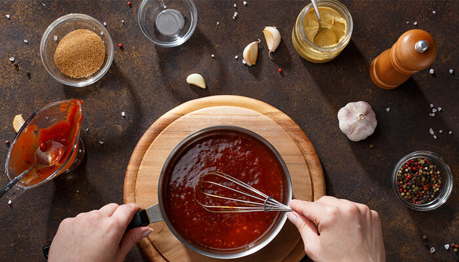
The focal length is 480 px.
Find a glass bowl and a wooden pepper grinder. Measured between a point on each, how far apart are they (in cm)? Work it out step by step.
Glass bowl: pixel (63, 31), depth ≈ 69.6 cm
Wooden pepper grinder: pixel (403, 59), depth ≈ 61.1 cm
Difference in the image plane ≈ 46.9 cm
Depth difference = 69.6 − 61.1 = 8.5 cm
Total distance = √(difference in the image plane² + depth difference²) = √(46.9² + 8.5²) = 47.7 cm
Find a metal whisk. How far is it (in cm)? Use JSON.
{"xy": [244, 204], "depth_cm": 59.2}
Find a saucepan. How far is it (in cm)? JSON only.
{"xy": [162, 200], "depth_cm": 58.3}
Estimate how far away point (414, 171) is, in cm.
68.0
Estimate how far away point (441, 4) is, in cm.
70.0
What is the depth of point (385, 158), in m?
0.69
